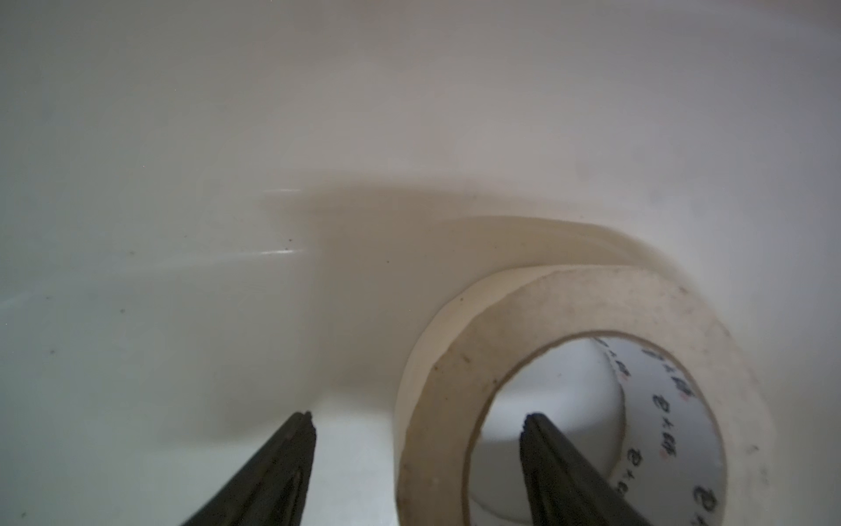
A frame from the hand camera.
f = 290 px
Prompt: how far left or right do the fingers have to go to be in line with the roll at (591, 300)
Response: Probably 5.0cm to the right.

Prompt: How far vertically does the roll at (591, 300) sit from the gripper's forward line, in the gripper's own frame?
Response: Offset is 4.0cm up.

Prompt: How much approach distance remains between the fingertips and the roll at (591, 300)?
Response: Around 0.9cm forward.

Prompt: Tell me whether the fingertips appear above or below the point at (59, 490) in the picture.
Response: The fingertips appear above the point at (59, 490) in the picture.

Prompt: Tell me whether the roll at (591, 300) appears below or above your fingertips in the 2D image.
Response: In the 2D image, the roll at (591, 300) is above the fingertips.

